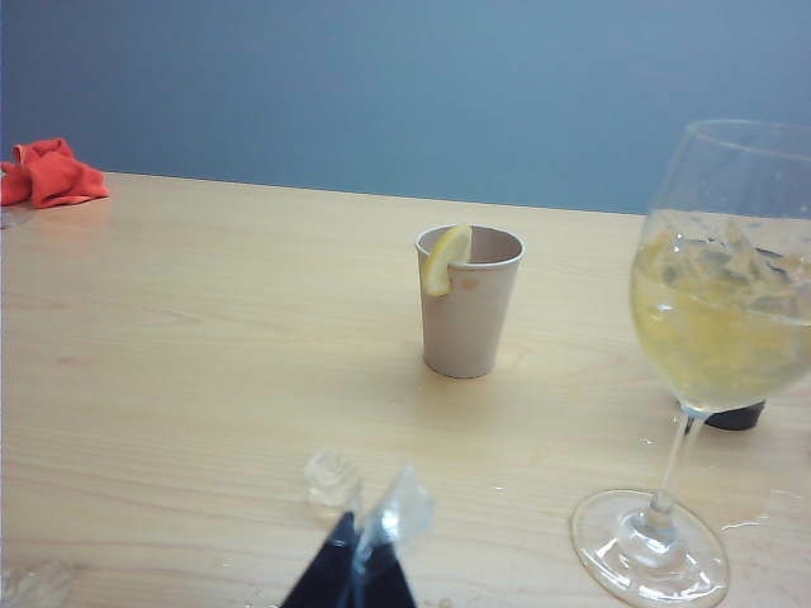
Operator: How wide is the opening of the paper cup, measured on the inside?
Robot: 68 mm
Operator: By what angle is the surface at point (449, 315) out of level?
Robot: 81 deg
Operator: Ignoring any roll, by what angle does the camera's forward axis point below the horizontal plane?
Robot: 28 deg
